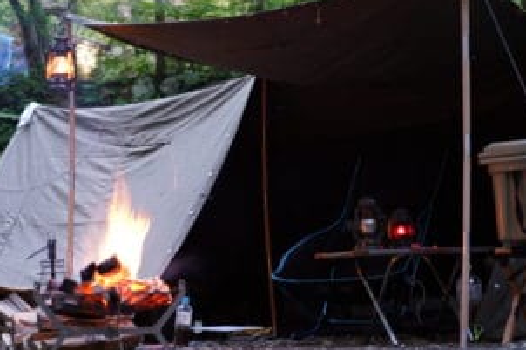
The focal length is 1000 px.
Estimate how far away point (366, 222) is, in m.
5.305
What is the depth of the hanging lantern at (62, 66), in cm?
539.1
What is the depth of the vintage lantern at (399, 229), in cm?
527.7
